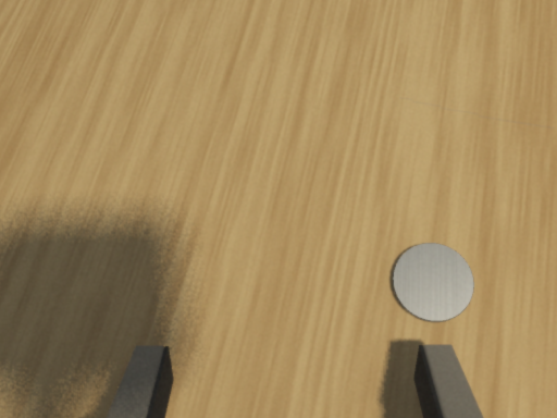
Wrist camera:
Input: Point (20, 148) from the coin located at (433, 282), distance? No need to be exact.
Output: 13 centimeters
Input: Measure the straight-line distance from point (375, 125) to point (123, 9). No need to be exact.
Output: 10 centimeters
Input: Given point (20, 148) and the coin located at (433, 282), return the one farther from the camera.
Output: Point (20, 148)
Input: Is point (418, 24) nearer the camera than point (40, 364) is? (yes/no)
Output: No
